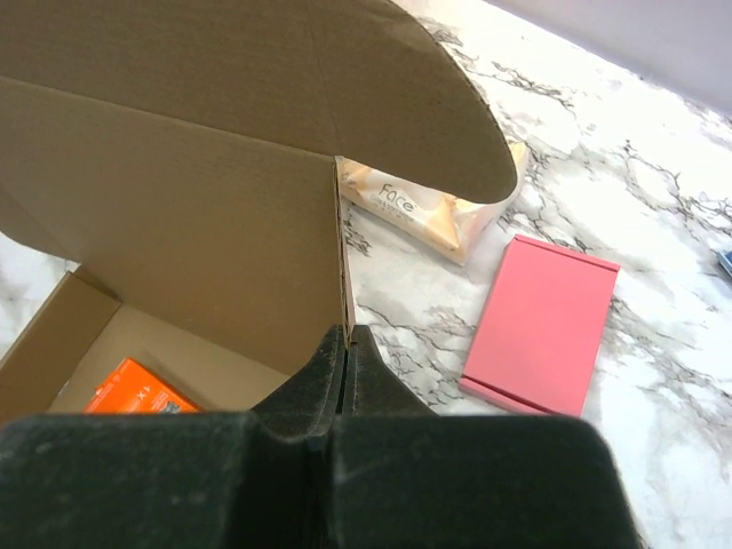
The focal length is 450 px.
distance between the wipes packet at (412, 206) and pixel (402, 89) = 249 millimetres
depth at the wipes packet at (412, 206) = 354 millimetres
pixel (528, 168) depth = 413 millimetres
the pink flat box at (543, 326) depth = 320 millimetres
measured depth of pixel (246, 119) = 135 millimetres
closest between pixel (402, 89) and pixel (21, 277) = Pixel (402, 89)
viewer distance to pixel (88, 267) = 324 millimetres
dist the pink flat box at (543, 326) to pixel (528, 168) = 165 millimetres
